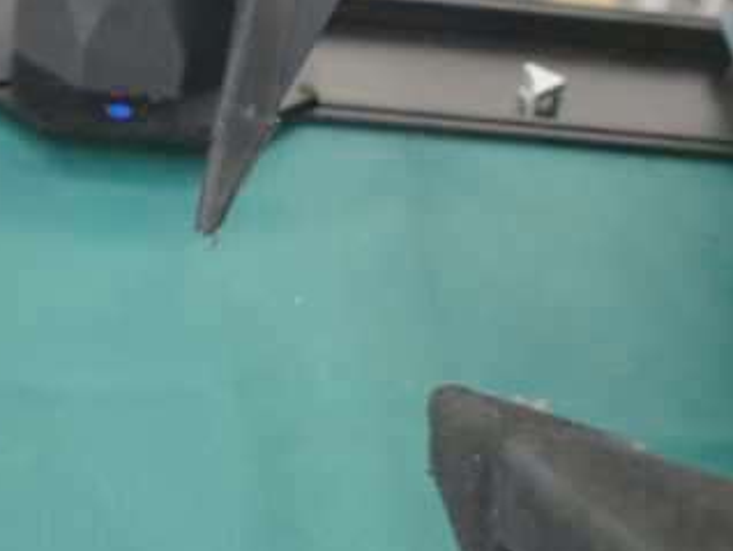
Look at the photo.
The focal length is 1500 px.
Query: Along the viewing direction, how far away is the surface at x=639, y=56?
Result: about 34.5 in
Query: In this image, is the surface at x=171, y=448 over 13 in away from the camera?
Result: yes
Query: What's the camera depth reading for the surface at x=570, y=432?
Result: about 5.2 in
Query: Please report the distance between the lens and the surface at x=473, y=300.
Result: about 26.3 in
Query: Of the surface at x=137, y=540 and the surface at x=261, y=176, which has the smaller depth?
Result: the surface at x=137, y=540
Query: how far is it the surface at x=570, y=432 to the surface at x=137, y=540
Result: about 15.7 in
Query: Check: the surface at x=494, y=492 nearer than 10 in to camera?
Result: yes
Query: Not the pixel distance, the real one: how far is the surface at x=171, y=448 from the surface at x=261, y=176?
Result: about 7.8 in
